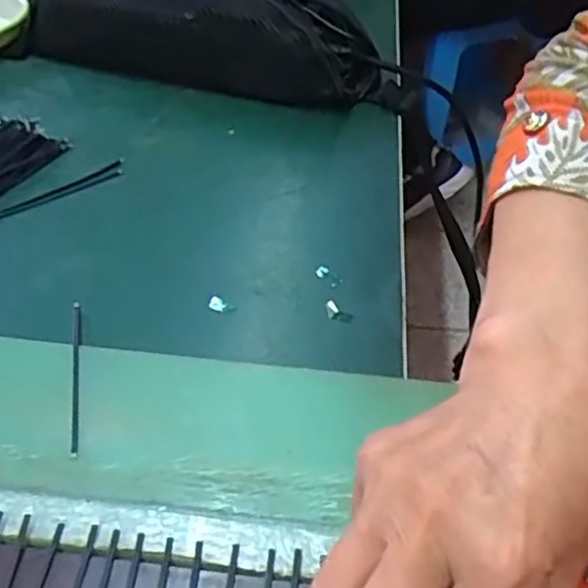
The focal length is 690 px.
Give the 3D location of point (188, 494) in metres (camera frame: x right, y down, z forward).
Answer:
(-0.044, 0.084, 0.290)

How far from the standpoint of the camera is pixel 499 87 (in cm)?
145.5

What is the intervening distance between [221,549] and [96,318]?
140mm

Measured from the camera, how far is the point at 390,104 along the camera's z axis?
51.6 cm

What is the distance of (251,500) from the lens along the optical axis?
11.36 inches

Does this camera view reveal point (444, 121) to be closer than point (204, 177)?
No

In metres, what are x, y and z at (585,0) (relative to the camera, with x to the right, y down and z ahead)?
(0.520, -0.523, 1.218)

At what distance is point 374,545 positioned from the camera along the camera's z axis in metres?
0.211

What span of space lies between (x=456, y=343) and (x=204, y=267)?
101.7 centimetres

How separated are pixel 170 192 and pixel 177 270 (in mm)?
69

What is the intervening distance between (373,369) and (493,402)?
106 millimetres

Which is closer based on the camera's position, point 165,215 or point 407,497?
point 407,497

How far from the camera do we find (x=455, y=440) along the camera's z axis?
0.222 metres

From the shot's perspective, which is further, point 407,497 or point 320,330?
point 320,330

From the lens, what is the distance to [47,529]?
0.913 feet

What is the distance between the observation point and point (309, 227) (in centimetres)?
41.3

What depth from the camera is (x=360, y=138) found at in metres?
0.488

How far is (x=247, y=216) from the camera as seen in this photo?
41.8cm

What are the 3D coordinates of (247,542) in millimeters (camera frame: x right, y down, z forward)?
(-19, 99, 276)

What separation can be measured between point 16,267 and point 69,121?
5.79 inches

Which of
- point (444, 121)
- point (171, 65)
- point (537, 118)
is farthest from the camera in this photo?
point (444, 121)

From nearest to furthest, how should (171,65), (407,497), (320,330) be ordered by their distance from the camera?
1. (407,497)
2. (320,330)
3. (171,65)

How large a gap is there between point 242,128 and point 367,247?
14.1 centimetres
